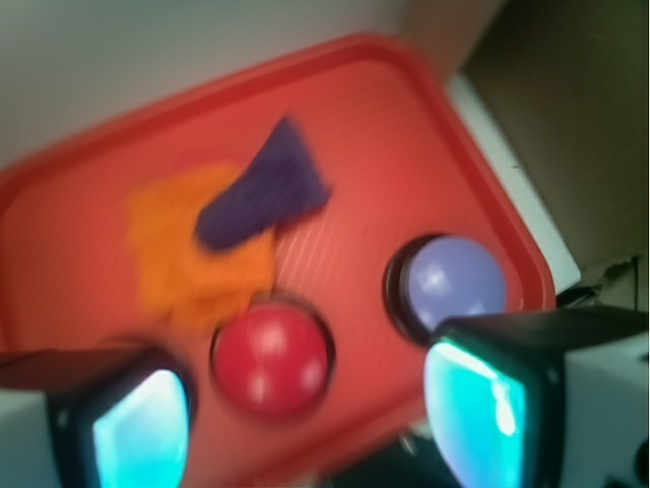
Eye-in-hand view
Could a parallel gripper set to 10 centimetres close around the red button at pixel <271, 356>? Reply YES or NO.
YES
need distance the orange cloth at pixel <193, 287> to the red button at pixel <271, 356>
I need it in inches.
2.9 inches
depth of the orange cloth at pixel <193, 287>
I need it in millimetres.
235 millimetres
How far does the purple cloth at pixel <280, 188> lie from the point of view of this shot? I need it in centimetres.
24.5 centimetres
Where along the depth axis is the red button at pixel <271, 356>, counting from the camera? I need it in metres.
0.221 metres
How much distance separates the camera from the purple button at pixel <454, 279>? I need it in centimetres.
23.9 centimetres
